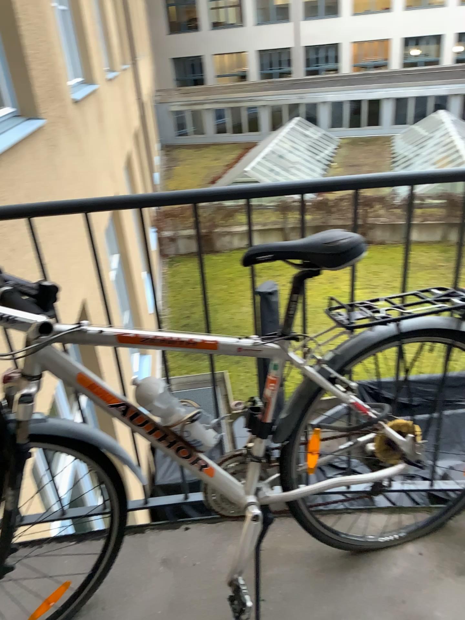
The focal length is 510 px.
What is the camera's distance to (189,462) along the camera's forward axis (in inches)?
48.6

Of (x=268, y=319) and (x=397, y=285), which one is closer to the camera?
(x=268, y=319)

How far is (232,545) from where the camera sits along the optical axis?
1.49 meters

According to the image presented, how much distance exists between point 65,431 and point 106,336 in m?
0.26

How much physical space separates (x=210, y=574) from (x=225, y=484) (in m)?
0.35

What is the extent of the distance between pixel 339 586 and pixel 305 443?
41 centimetres

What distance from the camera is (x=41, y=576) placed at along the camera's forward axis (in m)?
1.45

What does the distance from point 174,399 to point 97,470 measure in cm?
30

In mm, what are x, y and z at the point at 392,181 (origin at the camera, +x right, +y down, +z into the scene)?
(385, -291, 1231)

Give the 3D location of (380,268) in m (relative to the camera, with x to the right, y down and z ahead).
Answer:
(0.41, -0.10, 1.43)

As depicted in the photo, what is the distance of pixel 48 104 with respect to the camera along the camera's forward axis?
339 cm

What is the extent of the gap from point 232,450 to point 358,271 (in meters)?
0.58

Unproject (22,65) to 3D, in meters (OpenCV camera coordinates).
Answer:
(-1.32, -1.49, 3.23)

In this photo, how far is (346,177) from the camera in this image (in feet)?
4.02

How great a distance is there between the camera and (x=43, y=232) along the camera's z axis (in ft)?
9.09

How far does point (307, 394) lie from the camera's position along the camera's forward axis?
1.24 m

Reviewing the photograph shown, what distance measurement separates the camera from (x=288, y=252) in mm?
1111

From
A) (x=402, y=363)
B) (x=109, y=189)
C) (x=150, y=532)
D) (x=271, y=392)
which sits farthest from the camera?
(x=109, y=189)

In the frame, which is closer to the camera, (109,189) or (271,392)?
(271,392)

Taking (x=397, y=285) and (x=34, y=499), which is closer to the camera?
(x=34, y=499)

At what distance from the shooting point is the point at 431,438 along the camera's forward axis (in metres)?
1.30

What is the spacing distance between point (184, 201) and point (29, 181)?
6.05ft

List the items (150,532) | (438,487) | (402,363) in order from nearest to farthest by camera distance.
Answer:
(402,363) < (438,487) < (150,532)
